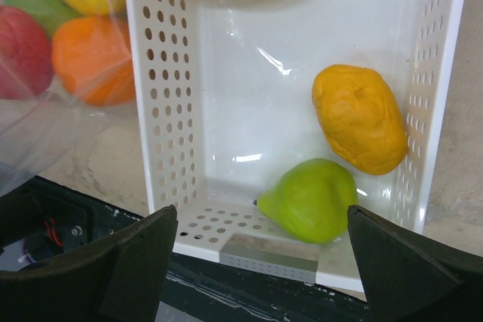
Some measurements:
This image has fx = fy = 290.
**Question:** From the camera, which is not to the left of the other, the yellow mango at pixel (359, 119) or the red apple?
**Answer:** The yellow mango

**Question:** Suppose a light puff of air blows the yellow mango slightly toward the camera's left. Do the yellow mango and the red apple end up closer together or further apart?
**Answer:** Closer together

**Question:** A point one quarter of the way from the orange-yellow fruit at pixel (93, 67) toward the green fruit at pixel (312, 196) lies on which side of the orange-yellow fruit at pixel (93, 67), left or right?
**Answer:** Right

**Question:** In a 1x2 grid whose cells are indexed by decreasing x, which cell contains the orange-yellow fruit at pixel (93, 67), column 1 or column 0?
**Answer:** Column 1

